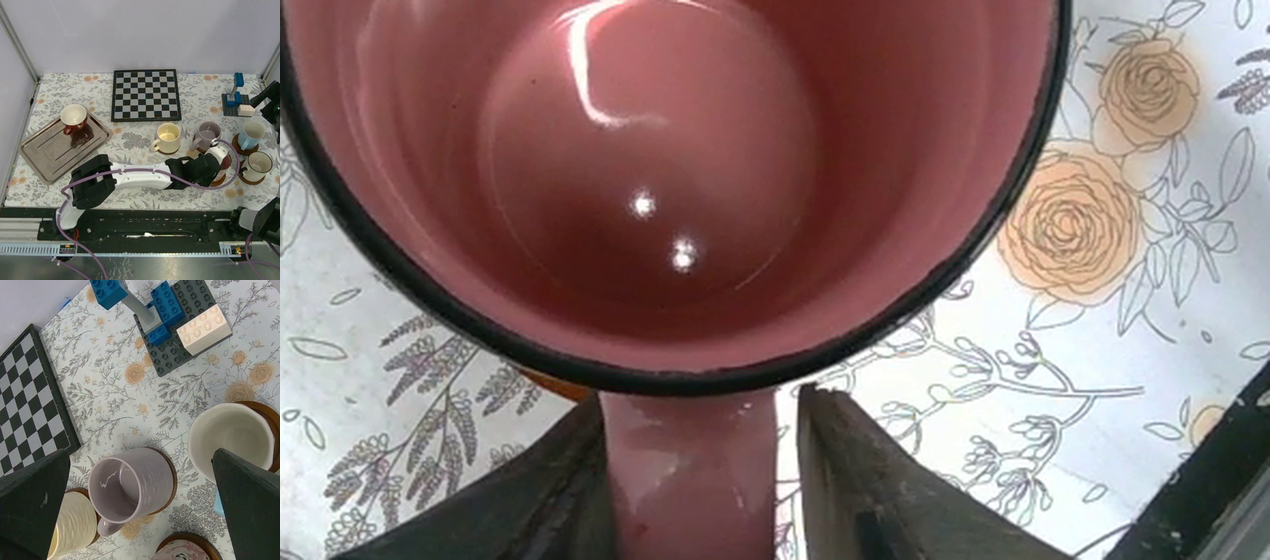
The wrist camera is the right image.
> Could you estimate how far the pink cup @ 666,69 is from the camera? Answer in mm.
Somewhere near 136 millimetres.
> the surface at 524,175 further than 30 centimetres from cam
no
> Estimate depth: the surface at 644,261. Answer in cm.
The camera is 13.6 centimetres from the surface at 644,261.
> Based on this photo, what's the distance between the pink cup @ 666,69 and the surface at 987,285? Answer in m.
The distance is about 0.124 metres.
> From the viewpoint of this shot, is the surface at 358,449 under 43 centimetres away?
yes
